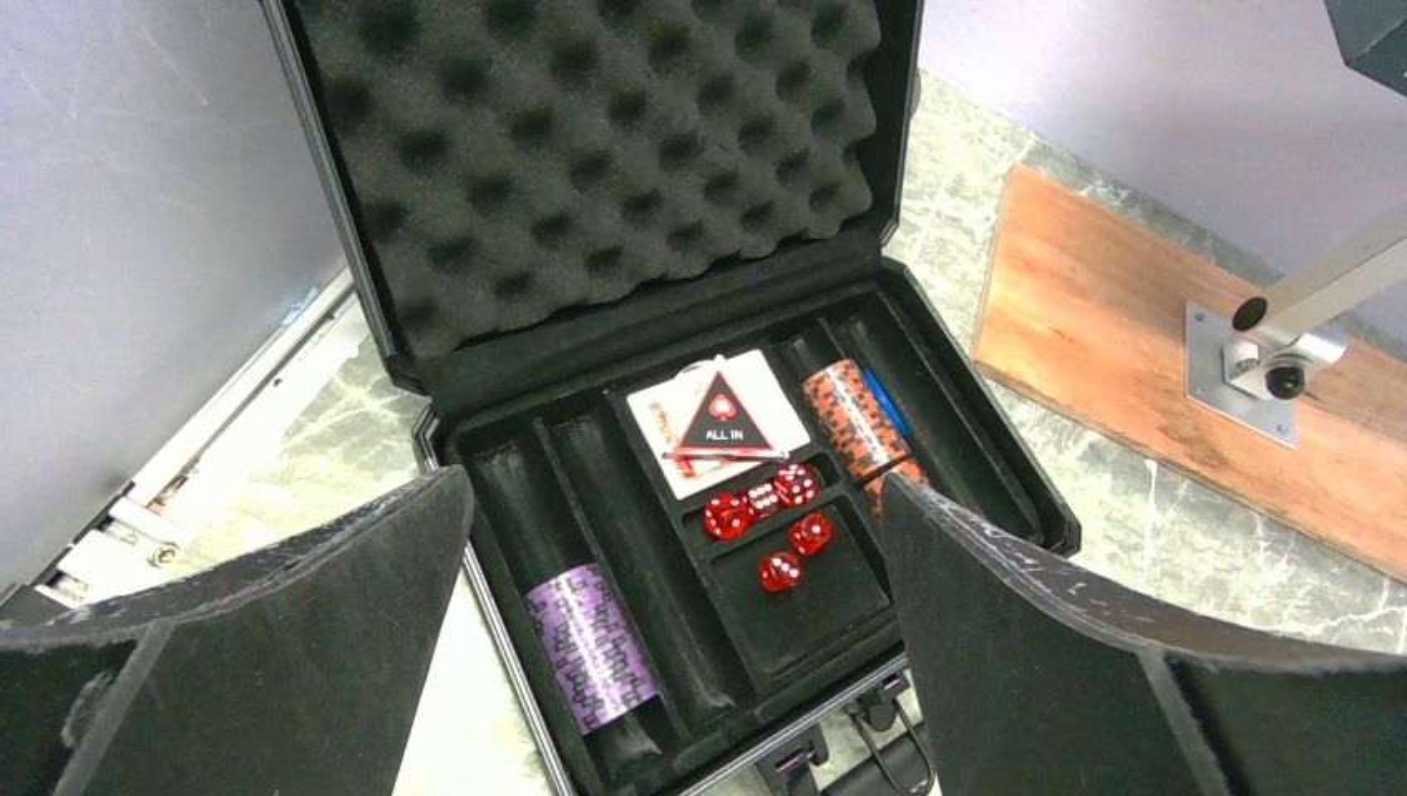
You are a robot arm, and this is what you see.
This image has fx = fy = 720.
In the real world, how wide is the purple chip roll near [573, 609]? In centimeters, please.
About 3.7cm.
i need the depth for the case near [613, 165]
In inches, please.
14.2in from the camera.
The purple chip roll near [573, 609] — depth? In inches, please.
Around 12.9in.
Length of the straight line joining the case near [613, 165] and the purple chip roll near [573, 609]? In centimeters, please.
They're about 21.7cm apart.
